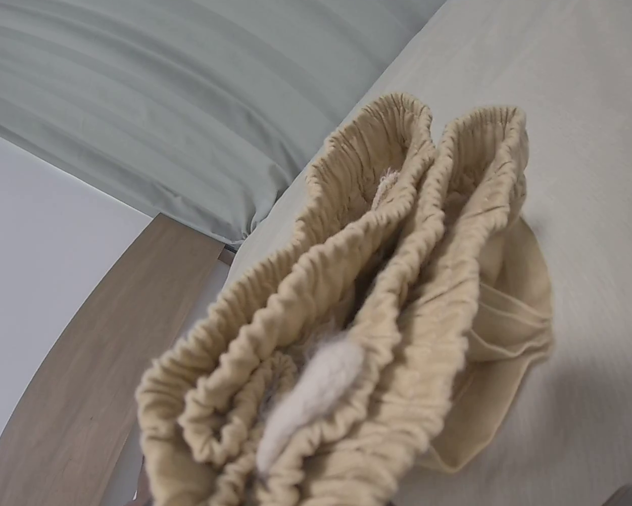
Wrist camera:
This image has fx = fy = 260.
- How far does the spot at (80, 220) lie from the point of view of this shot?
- 960 mm.
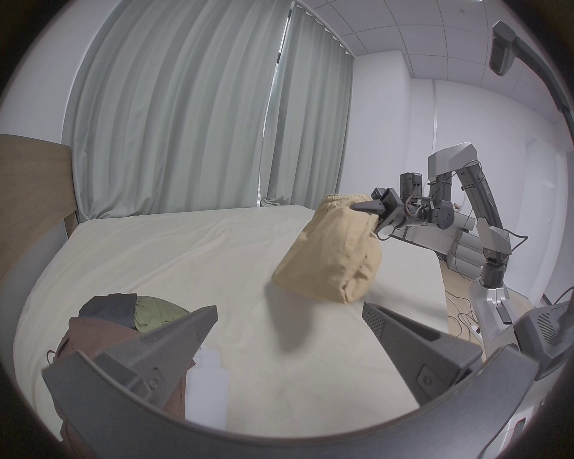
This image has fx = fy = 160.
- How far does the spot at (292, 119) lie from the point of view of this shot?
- 1317 mm.
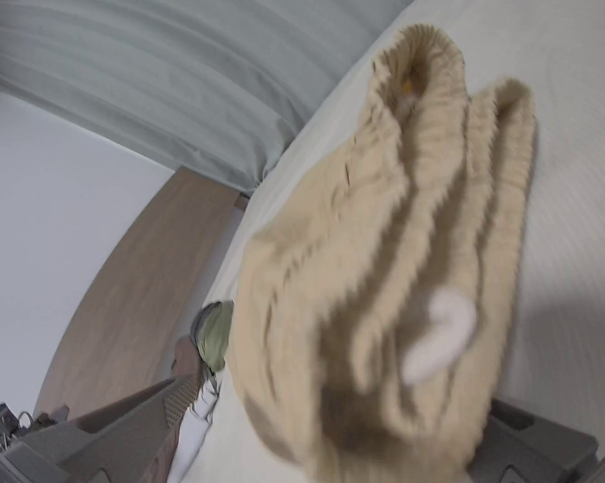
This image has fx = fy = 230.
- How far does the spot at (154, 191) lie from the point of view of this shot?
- 1159 mm.
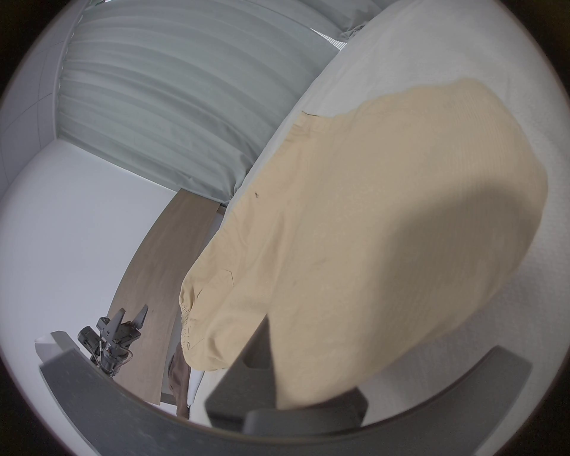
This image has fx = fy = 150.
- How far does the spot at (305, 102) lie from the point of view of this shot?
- 476 mm.
